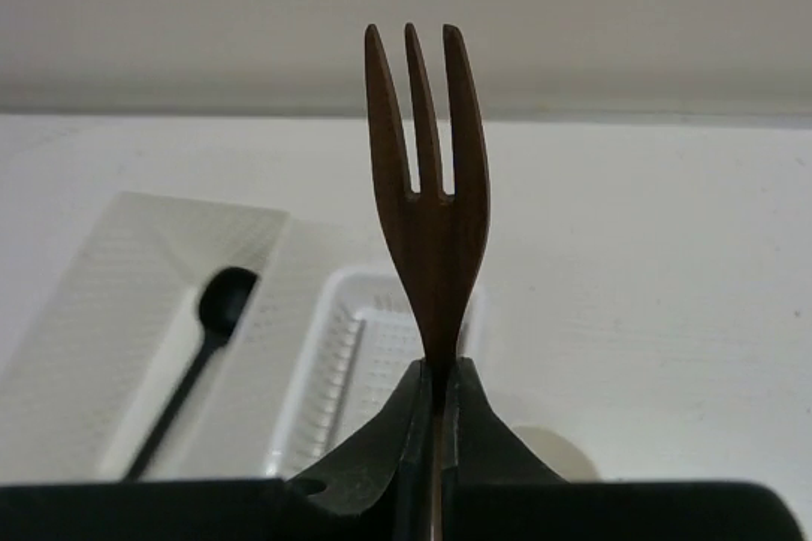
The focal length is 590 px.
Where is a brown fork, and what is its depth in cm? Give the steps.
Pixel: (435, 229)
Edge pixels: (381, 222), (488, 213)
Size in the image = √((488 - 381)² + (222 - 213)²) = 107 px
True size ≈ 2.3 cm
Distance = focal length · true size / size in the image = 590 · 2.3 / 107 = 12.7 cm
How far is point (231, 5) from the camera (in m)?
0.47
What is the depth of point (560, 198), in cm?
44.9
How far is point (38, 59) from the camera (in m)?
0.54
